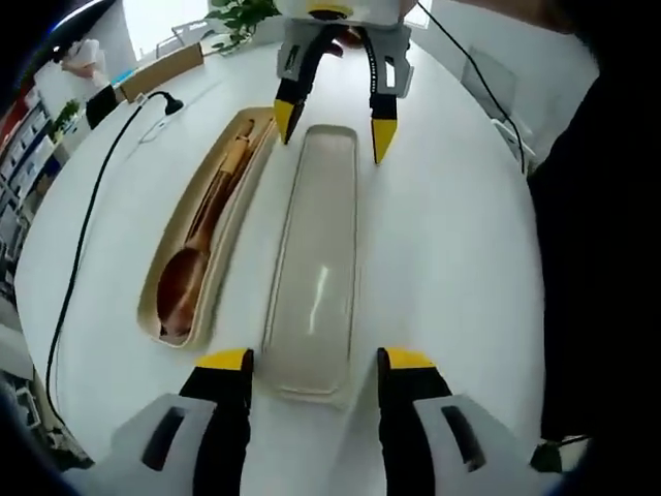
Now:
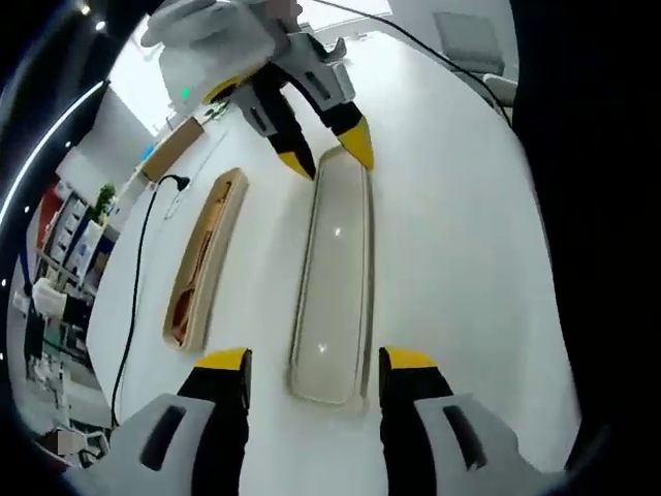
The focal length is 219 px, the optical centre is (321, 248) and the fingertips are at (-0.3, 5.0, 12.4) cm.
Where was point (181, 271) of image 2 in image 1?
[175, 217]
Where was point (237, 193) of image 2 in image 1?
[270, 137]
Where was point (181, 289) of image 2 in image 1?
[174, 244]
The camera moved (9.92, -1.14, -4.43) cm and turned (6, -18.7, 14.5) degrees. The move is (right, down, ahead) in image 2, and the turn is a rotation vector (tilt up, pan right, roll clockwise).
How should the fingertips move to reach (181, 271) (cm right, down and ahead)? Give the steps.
In image 1: (175, 217)
Lens distortion: too large to triangulate
Depth by eye ≈ 21.4 cm
Right of the camera ≈ -16.2 cm
Down from the camera ≈ 2.6 cm
From the fingertips = (right, down, depth) − fingertips = (-16.2, 2.6, 21.4) − (-0.3, 5.0, 12.4) = (-15.9, -2.4, 9.0) cm
Would closing now pinch that exact spot? no
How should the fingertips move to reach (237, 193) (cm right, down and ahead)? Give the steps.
In image 1: (270, 137)
Lens distortion: large, but it mostly cancels out here
With the camera's turn undone = (270, 137) rotated by (-6, 18.7, -14.5) degrees = (321, 174)
Parallax in x = 321 − 237 = 84 px
Pixels from centre = 321 − 321 = 0 px
Depth = (focal length × move right − pixels from centre × move ahead) ÷ parallax = (219 × 9.92 − 0 × (-4.43)) ÷ 84 = (2172.48 − 0) ÷ 84 = 2172.48 ÷ 84 = 25.9 cm
Right of the camera ≈ -10.8 cm
Down from the camera ≈ -7.0 cm
From the fingertips = (right, down, depth) − fingertips = (-10.8, -7.0, 25.9) − (-0.3, 5.0, 12.4) = (-10.5, -12.0, 13.5) cm
Would closing now pinch that exact spot? no
